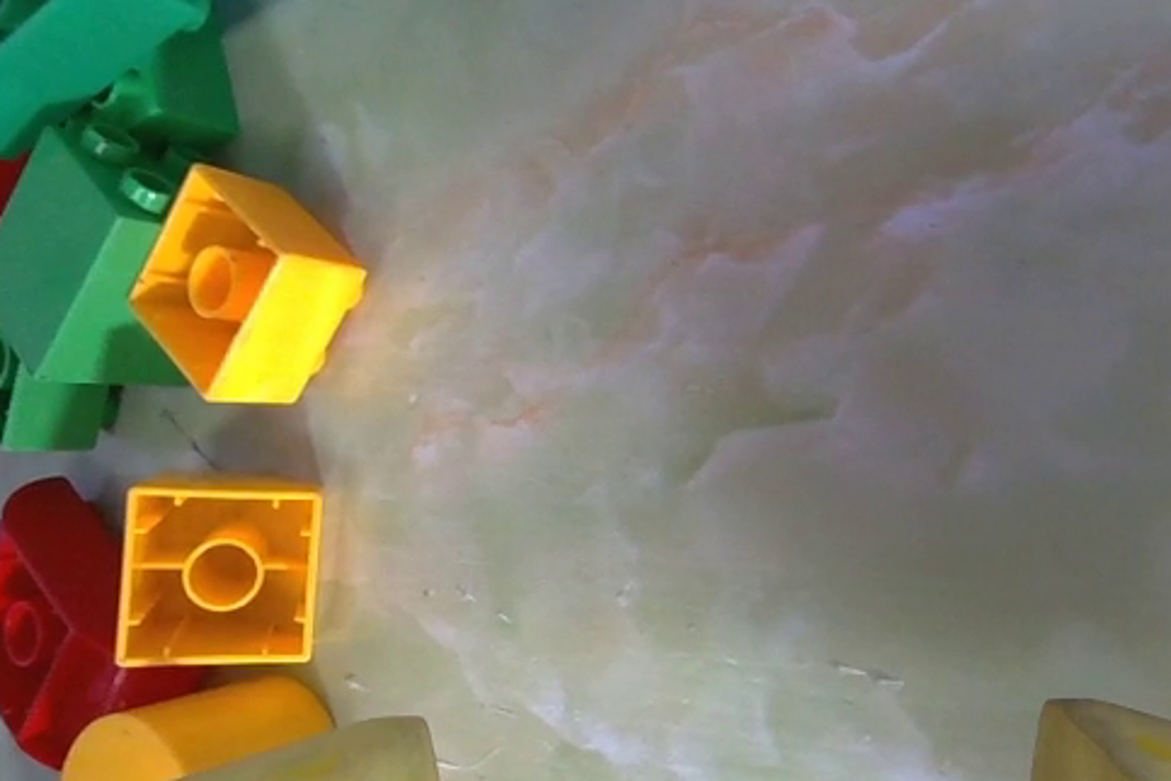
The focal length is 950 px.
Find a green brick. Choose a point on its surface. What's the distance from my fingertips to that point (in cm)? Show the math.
Where the fingertips would meet: pixel (734, 754), depth ≈ 9.3 cm
Green brick: pixel (76, 231), depth ≈ 17.3 cm
Ahead = object depth - fingertip depth = 17.3 - 9.3 = 8.0 cm
Right of the fingertips ≈ -12.1 cm
Down from the fingertips ≈ -6.5 cm
Straight-line distance = √(ahead² + right² + down²) = √(8.0² + (-12.1)² + (-6.5)²) = 15.9 cm
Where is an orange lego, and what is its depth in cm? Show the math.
Pixel: (243, 292)
Opposite edges: (197, 388), (292, 200)
Size in pixels = √((292 - 197)² + (388 - 200)²) = 211 px
Actual size ≈ 4.0 cm
Depth = focal length · actual size / size in pixels = 950 · 4.0 / 211 = 18.0 cm
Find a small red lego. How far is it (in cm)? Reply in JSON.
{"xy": [35, 626], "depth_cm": 19.6}
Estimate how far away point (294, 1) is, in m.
0.20
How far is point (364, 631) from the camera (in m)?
0.18
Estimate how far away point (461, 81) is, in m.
0.17
